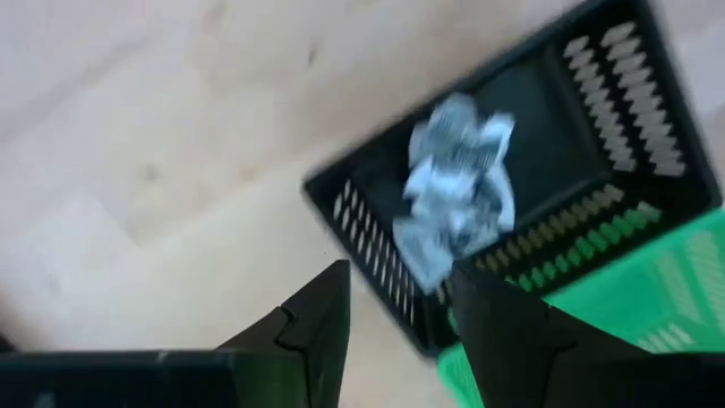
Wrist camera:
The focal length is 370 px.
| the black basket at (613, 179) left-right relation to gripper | right |
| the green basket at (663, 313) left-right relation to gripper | right |
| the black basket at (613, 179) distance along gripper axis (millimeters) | 95 |
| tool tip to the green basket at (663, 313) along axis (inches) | 3.9 |
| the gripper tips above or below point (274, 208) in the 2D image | below |
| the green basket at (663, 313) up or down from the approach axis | down |
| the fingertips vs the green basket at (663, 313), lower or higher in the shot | higher |
